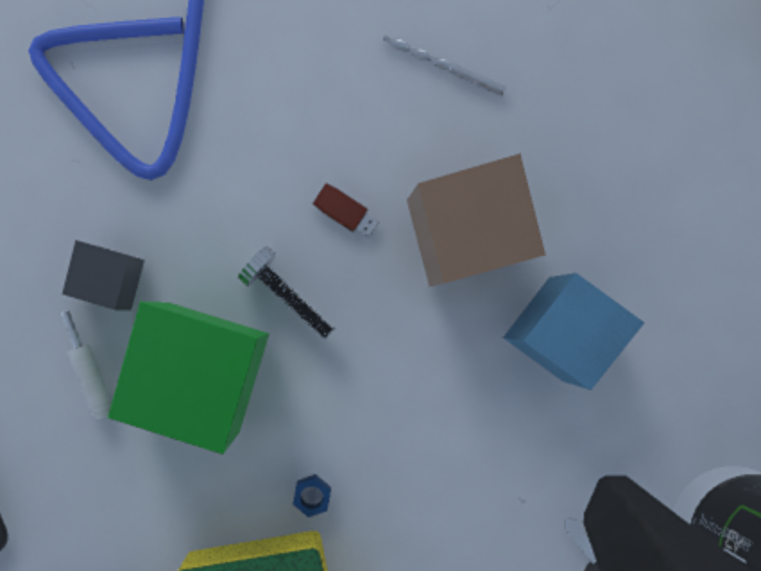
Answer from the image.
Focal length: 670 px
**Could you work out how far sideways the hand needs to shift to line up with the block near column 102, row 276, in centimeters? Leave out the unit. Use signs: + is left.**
7.4

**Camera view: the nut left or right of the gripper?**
right

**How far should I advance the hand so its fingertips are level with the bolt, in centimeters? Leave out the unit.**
18.4

